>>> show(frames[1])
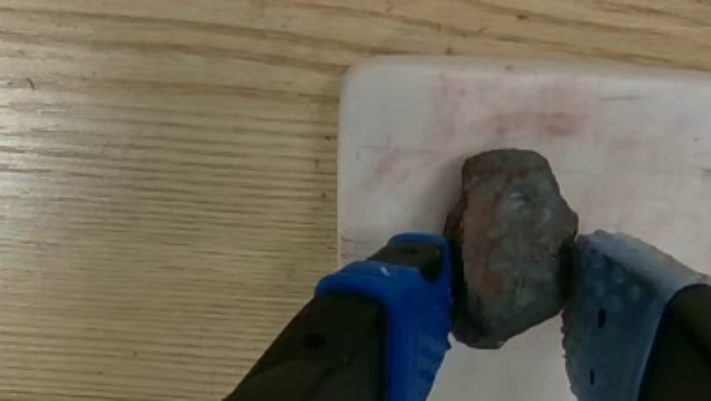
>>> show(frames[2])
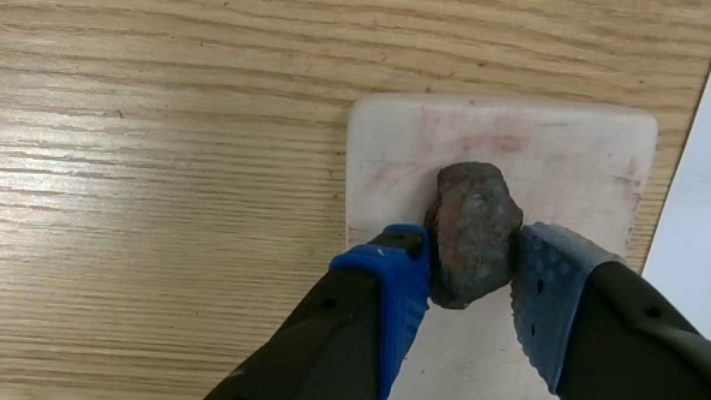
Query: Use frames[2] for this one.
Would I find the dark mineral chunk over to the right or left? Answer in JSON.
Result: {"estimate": "right"}
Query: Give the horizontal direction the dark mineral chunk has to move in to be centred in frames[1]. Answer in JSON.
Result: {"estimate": "left"}
